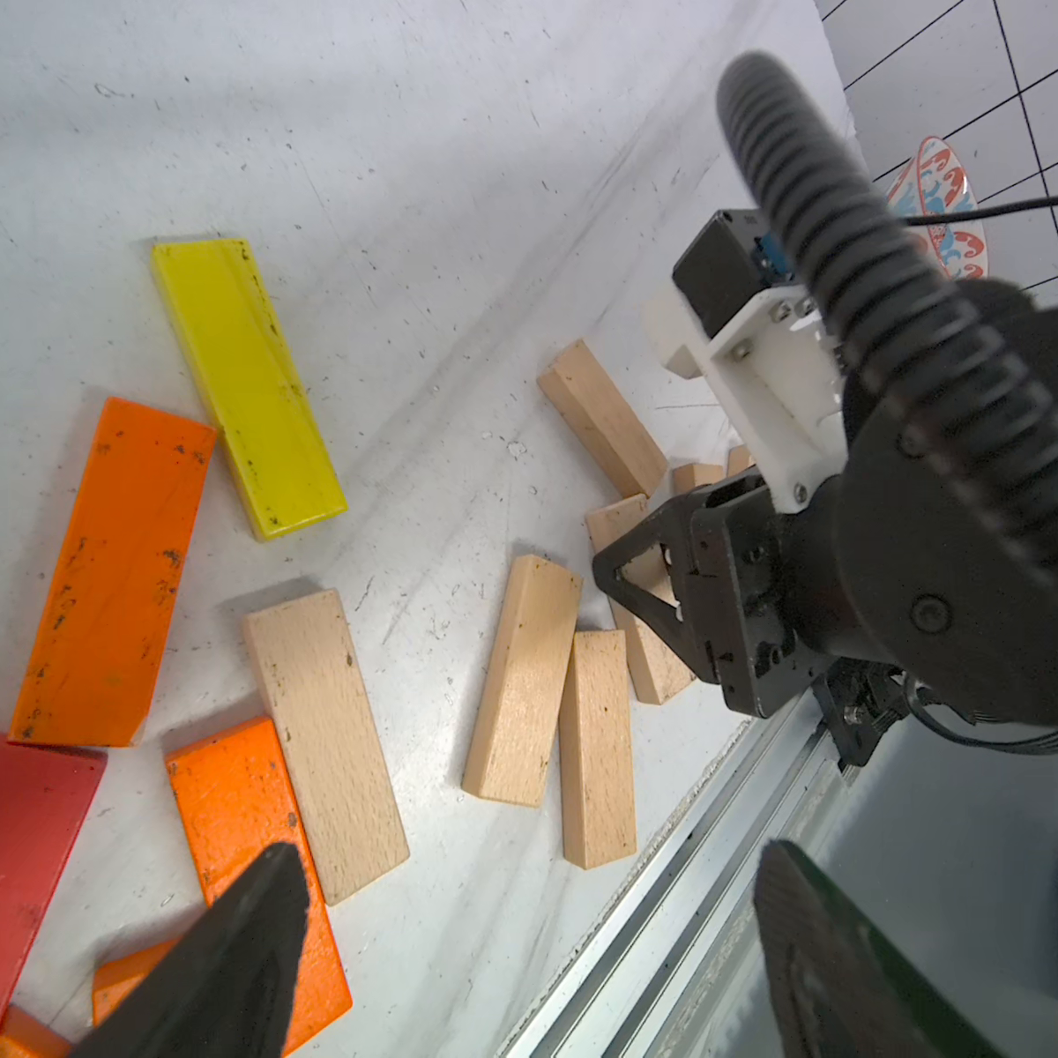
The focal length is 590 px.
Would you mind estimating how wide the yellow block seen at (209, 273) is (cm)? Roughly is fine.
roughly 3 centimetres
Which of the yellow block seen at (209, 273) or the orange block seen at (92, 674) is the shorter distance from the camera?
the orange block
